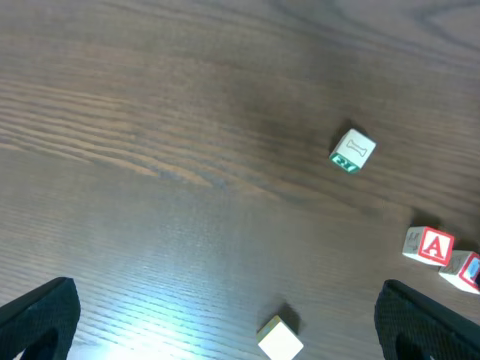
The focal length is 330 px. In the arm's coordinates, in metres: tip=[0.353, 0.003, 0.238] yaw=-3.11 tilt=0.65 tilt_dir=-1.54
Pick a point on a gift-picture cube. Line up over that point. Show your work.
Gift-picture cube: pixel (427, 248)
Going straight down, the gripper lands at: (224, 258)
Offset right in the image ≈ 0.193 m
Offset up in the image ≈ 0.011 m
Image right, in the arm's axes = (cos(yaw), sin(yaw)) = (cos(-3.11), sin(-3.11)) = (-1.000, -0.032)
Image up, in the arm's axes = (-sin(yaw), cos(yaw)) = (0.032, -1.000)
Move = offset right · image right + offset up · image up = 0.193 · (-1.000, -0.032) + 0.011 · (0.032, -1.000) = (-0.193, -0.017) m
Goal = tip + move = (0.353, 0.003) + (-0.193, -0.017) = (0.160, -0.014) m
Distance to move = √((-0.193)² + (-0.017)²) = 0.194 m
Lined up before the move (within 0.02 m)? 0.194 ≥ 0.02, so no
